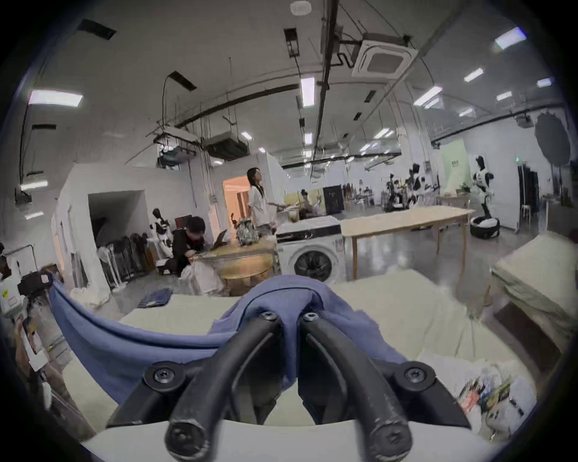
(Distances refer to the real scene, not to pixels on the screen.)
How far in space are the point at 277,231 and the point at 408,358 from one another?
1371 millimetres

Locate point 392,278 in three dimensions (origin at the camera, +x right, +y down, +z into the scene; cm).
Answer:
(62.9, 28.9, 89.9)

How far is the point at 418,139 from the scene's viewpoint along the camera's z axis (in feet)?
14.966

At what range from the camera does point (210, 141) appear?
465.3 cm

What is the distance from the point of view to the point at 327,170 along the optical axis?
806.5 cm

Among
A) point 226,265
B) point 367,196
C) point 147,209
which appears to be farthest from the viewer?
point 367,196

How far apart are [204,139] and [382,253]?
6.574 metres

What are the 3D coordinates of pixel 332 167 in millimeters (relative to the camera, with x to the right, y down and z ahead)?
(2117, -3091, 7870)

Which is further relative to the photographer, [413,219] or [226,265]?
[226,265]

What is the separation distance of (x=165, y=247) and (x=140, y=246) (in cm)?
131.0

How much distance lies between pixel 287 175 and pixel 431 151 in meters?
6.676

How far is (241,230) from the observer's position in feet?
5.857

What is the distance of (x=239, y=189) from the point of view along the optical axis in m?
6.675

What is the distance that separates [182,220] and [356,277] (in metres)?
5.494

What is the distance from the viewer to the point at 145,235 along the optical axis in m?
3.506

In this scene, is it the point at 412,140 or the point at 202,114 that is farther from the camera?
the point at 412,140

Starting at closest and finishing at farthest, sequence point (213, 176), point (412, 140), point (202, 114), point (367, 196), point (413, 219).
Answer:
point (413, 219), point (202, 114), point (412, 140), point (213, 176), point (367, 196)

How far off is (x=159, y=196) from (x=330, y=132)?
8045mm

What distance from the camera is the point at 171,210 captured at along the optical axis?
4.902 m

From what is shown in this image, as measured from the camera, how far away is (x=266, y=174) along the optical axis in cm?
627.9

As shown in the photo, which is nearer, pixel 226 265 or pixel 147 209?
pixel 226 265

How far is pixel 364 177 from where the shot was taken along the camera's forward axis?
7497 millimetres

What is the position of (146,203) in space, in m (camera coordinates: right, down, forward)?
(-4.217, -0.826, 3.936)
